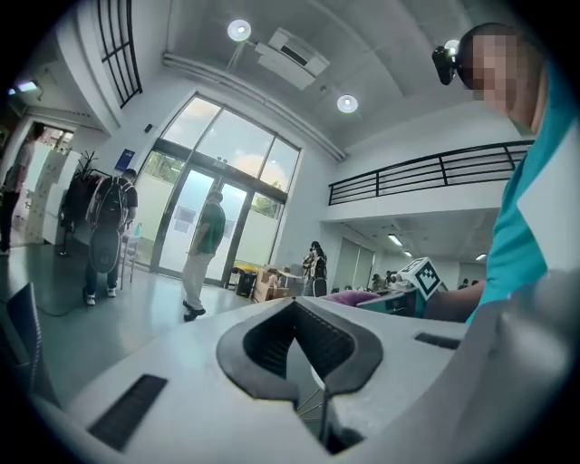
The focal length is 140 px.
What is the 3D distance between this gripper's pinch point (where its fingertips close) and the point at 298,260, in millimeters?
3560

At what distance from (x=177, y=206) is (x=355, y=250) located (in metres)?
5.99

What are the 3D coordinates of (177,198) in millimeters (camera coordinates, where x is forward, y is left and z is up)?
(2317, 2357, 626)

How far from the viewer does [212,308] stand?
1.78 meters

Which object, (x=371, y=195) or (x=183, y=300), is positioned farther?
(x=371, y=195)

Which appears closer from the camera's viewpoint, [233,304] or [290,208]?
[233,304]

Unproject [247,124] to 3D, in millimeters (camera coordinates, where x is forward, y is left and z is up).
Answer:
(3171, 1205, 2914)

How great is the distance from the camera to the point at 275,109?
2953mm

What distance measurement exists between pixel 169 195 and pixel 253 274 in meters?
2.44

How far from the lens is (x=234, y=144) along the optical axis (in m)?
3.00

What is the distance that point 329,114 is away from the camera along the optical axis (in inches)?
144.48

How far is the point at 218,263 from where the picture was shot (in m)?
2.81

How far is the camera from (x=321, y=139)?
372.5 cm

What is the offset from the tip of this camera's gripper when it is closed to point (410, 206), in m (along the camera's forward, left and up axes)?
(2.013, -2.271, 0.494)

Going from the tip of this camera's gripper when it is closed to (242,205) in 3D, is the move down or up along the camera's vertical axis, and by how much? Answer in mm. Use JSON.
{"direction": "up", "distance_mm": 623}

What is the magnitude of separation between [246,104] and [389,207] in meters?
4.29

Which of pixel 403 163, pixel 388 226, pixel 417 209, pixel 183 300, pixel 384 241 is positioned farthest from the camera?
pixel 384 241

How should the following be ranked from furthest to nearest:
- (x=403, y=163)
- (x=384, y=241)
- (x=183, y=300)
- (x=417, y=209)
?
(x=384, y=241), (x=403, y=163), (x=417, y=209), (x=183, y=300)

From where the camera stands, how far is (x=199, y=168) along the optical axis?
2552 millimetres

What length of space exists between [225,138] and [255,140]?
2.644 feet

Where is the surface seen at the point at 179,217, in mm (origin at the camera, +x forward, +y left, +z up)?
(2365, 2296, 230)

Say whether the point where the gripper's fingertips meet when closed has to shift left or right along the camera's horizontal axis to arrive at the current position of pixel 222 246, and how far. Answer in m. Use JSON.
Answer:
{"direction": "left", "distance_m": 1.547}

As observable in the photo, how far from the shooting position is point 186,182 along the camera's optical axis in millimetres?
2427

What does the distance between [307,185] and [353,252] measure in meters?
3.35

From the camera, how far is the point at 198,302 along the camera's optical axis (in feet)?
4.85

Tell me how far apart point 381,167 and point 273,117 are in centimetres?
320.7

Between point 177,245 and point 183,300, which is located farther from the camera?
point 177,245
